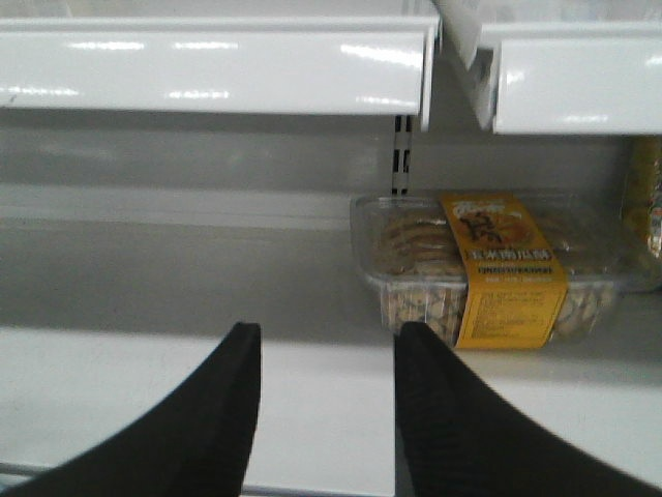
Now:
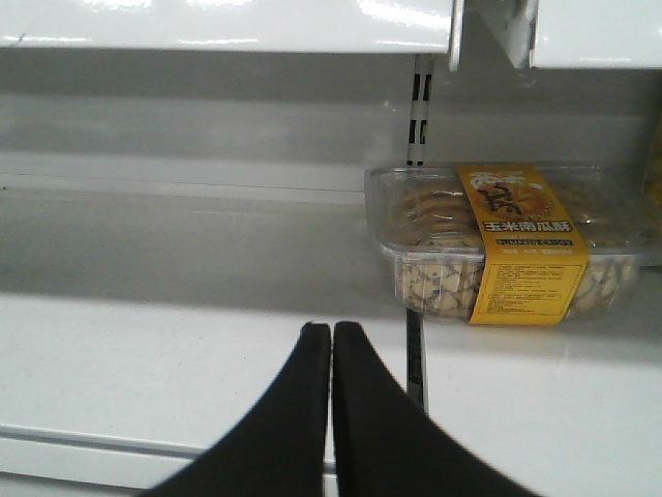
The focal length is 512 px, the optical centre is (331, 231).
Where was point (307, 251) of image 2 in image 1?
[296, 278]
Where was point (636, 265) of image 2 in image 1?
[615, 291]
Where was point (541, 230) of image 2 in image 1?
[521, 258]
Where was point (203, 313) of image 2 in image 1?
[193, 343]
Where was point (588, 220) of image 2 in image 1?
[566, 247]
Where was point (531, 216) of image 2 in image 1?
[511, 245]
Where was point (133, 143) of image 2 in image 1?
[123, 173]
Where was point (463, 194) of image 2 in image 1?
[446, 223]
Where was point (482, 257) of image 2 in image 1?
[465, 284]
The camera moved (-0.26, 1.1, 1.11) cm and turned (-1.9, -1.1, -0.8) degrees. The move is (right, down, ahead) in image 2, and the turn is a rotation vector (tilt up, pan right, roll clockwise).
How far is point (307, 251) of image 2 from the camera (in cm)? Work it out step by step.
Same point in image 1: (296, 278)
Lens distortion: small
Without the rotation = (296, 278) rotated by (1.9, 1.1, 0.8) degrees = (305, 260)
Shift in y = 260 - 251 = 9 px, too small to triangulate
Depth by eye ≈ 54.8 cm
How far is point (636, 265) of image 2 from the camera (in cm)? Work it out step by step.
Same point in image 1: (615, 291)
Lens distortion: small
Without the rotation = (615, 291) rotated by (1.9, 1.1, 0.8) degrees = (626, 278)
Shift in y = 278 - 265 = 13 px
Pixels from centre = 278 - 231 = 47 px
Depth = (focal length * move down - pixels from centre * move ahead) / shift = (512 * 1.1 - 47 * 1.11) / 13 = (563.2 - 52.17) / 13 = 511.03 / 13 = 39.3 cm
